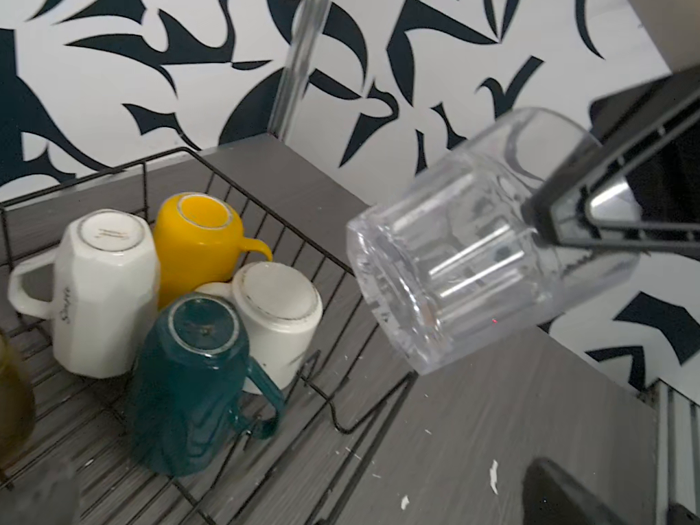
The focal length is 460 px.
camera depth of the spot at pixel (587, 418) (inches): 24
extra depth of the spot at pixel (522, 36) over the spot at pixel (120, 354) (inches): 12
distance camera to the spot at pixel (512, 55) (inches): 26
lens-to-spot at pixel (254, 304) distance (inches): 15
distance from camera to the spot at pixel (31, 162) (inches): 20
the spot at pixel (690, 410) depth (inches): 28
